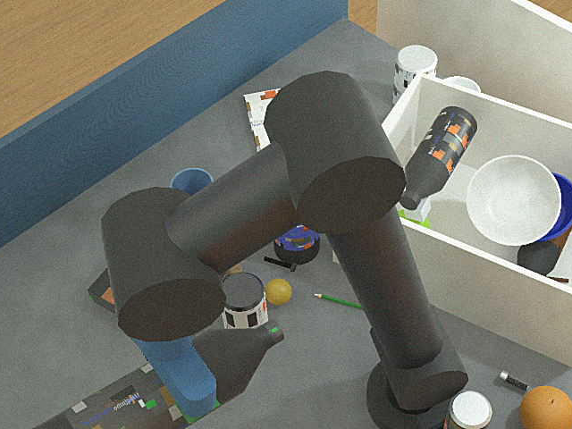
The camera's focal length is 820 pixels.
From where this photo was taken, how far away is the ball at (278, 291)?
Approximately 4.1 feet

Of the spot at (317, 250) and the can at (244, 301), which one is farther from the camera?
The spot at (317, 250)

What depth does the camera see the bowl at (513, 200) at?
Approximately 4.2 feet

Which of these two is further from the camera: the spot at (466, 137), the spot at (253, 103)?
The spot at (253, 103)

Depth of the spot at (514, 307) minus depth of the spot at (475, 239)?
Approximately -0.6 feet

